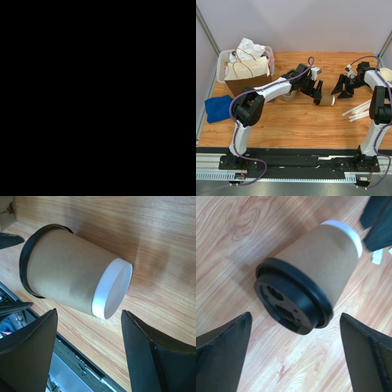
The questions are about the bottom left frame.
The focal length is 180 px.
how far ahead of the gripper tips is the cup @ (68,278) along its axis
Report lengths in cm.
3.0cm

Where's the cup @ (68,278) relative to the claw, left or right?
Left

